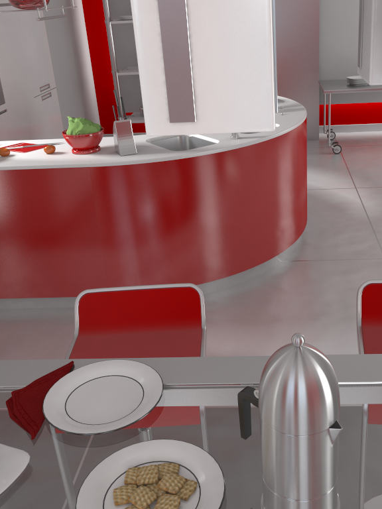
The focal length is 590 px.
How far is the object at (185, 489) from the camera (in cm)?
87.0
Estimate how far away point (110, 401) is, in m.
1.069
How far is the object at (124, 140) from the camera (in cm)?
321.6
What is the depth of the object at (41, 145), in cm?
347.8
